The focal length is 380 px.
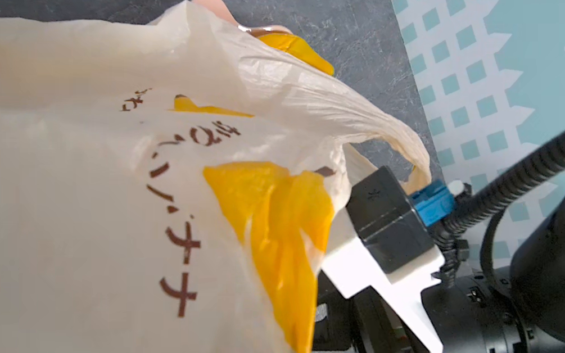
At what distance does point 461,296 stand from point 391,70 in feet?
1.676

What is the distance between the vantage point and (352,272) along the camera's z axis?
155mm

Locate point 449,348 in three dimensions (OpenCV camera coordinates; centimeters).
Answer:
(8.9, 8.5, 19.4)

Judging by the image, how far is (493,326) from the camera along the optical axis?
0.655 ft

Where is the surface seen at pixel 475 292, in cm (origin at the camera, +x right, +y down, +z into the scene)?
(11.3, 6.3, 21.3)

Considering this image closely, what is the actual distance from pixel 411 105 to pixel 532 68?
18.9 cm

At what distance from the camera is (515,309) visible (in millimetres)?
202

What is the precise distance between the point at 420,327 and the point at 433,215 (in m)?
0.053

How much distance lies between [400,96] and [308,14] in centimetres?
21.7

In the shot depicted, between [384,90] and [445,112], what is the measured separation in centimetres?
16.1

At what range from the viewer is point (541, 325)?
0.611 ft

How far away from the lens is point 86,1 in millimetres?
360

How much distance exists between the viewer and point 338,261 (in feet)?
0.495

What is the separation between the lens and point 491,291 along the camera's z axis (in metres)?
0.213

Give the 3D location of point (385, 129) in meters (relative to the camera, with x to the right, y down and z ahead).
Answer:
(0.059, -0.025, 0.214)

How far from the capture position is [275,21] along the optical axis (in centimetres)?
50.7

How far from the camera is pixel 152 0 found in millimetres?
402
